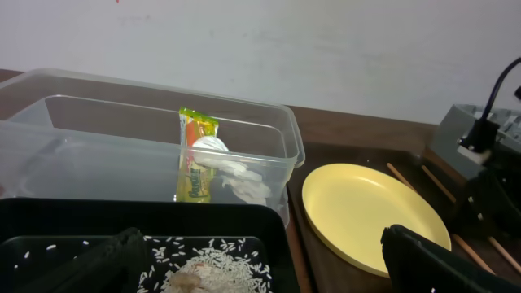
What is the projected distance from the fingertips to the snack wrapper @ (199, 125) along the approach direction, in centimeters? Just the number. 25.0
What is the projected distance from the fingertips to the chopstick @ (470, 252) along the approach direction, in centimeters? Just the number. 16.1
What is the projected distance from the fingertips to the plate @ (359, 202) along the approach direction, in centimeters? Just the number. 22.6
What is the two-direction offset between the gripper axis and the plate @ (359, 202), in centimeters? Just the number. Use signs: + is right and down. [13.6, 15.9]
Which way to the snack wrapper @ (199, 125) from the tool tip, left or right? left
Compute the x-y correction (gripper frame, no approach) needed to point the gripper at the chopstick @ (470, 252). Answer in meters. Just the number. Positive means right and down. [0.257, 0.186]
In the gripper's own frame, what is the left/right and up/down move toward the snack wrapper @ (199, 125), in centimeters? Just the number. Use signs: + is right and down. [-8.1, 5.4]
